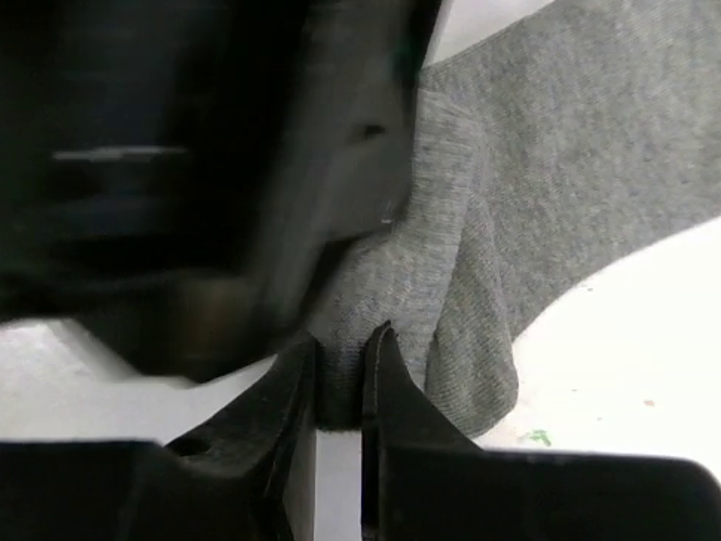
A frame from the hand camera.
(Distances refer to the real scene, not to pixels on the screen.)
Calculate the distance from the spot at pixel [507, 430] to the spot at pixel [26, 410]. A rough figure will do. Approximately 13 centimeters
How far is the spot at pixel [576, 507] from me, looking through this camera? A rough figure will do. Approximately 3 centimeters
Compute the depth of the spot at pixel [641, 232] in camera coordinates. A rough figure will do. Approximately 18 centimeters
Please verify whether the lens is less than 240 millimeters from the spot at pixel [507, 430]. Yes
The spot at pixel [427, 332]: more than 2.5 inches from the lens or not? Yes
